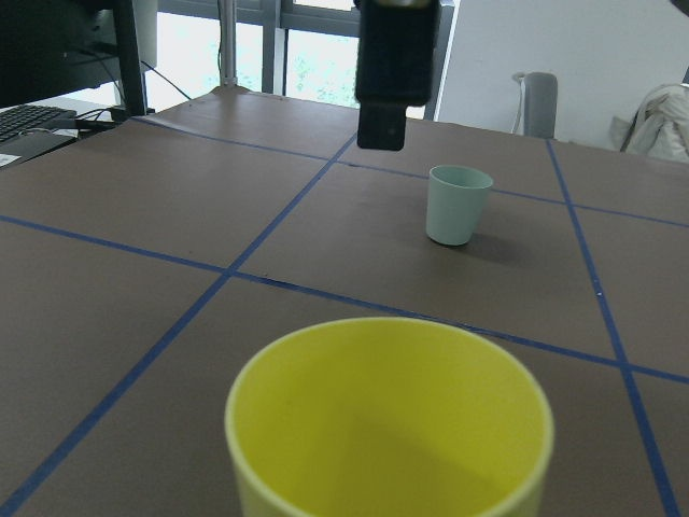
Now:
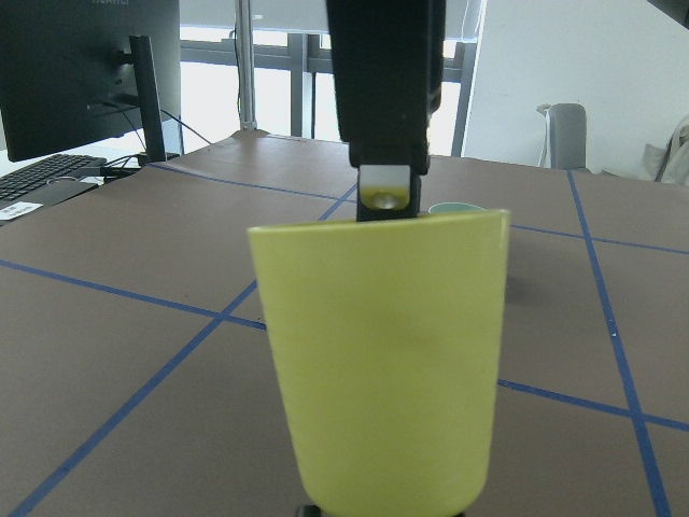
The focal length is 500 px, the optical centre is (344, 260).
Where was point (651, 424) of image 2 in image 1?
[637, 374]
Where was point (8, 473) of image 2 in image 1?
[38, 420]
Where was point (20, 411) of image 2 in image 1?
[40, 362]
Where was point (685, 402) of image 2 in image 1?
[664, 354]
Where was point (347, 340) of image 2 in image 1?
moved
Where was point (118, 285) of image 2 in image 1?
[119, 240]
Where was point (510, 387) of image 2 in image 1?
[511, 340]
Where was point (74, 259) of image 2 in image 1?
[68, 213]
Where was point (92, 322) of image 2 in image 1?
[98, 276]
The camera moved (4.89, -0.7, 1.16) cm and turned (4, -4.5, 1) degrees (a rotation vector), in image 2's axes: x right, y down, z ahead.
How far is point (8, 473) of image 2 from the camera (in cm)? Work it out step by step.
Match in image 1: (38, 420)
Lens distortion: small
Without the rotation = (38, 420) rotated by (-4, 4.5, -1) degrees = (86, 456)
Parallax in x = 86 - 8 = 78 px
Pixels from centre = 86 - 344 = -258 px
Depth = (focal length * move right - pixels from centre * move ahead) / parallax = (500 * 4.89 - (-258) * 1.16) / 78 = (2445 - (-299.28)) / 78 = 2744.28 / 78 = 35.2 cm
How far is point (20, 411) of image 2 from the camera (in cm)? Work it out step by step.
Match in image 1: (40, 362)
Lens distortion: small
Without the rotation = (40, 362) rotated by (-4, 4.5, -1) degrees = (89, 399)
Parallax in x = 89 - 20 = 69 px
Pixels from centre = 89 - 344 = -255 px
Depth = (focal length * move right - pixels from centre * move ahead) / parallax = (500 * 4.89 - (-255) * 1.16) / 69 = (2445 - (-295.8)) / 69 = 2740.8 / 69 = 39.7 cm
